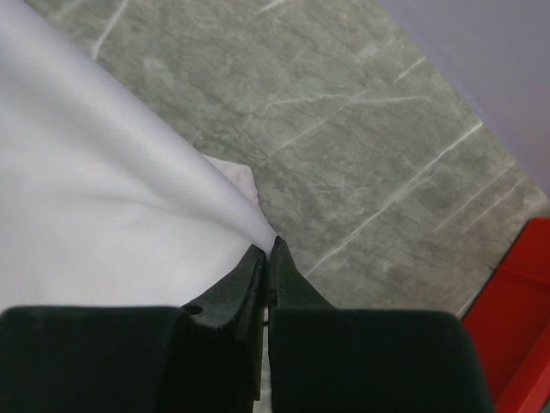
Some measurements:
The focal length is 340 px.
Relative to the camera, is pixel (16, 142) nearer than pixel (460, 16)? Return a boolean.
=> True
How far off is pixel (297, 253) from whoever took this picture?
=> About 8.7 in.
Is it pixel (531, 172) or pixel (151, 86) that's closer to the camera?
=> Pixel (151, 86).
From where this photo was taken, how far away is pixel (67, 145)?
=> About 6.9 in.
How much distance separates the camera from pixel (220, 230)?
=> About 7.2 in.
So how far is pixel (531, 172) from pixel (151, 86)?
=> About 11.4 in.
